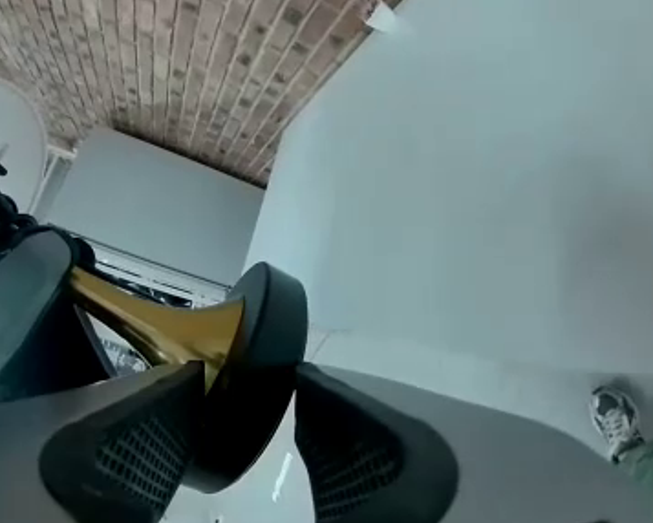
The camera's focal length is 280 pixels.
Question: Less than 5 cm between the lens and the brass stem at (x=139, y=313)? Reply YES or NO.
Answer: NO

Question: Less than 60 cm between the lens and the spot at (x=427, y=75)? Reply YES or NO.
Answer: YES

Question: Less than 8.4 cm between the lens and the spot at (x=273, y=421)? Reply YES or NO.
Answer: NO

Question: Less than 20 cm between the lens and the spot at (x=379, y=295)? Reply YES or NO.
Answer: NO

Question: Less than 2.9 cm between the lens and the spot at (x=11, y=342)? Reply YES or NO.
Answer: NO

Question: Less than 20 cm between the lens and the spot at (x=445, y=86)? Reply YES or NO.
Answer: NO

